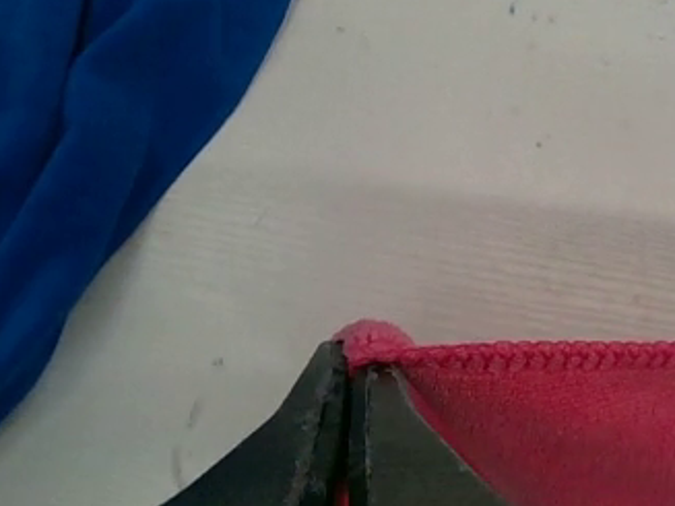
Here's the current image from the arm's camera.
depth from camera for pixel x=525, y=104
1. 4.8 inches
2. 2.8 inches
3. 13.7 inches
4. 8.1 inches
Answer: 3
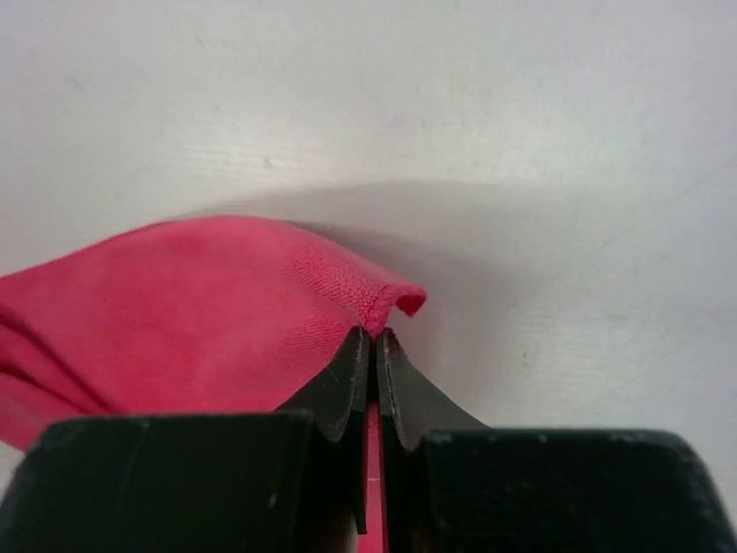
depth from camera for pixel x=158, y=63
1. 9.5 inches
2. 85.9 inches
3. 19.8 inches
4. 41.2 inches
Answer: 1
